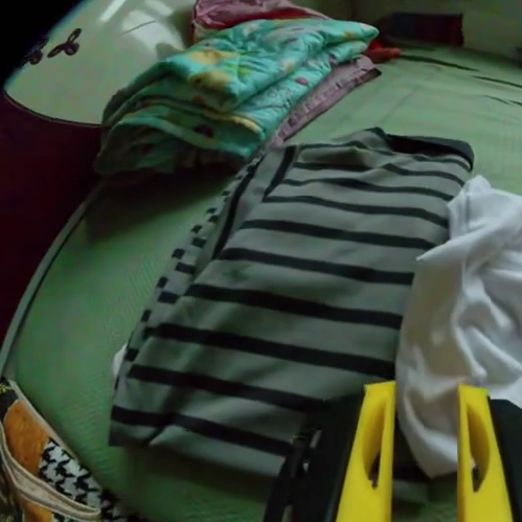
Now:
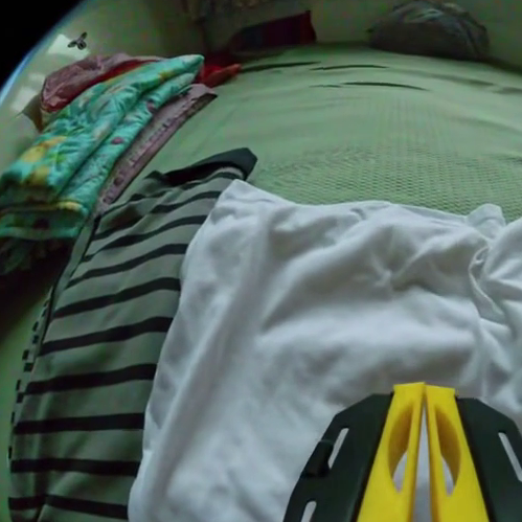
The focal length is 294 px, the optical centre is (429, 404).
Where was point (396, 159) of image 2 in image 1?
out of view
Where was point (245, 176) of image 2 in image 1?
[472, 170]
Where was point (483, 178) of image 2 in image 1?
out of view
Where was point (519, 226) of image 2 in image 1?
out of view
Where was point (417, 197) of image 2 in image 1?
out of view
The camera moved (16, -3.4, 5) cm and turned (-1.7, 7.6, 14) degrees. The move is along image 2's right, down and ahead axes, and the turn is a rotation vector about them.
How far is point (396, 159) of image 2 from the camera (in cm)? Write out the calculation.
Same point in image 1: out of view, so can't triangulate
Depth ≈ 32.2 cm
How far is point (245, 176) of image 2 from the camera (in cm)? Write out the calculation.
Same point in image 1: (472, 170)
Lens distortion: too large to triangulate
Depth ≈ 25.0 cm
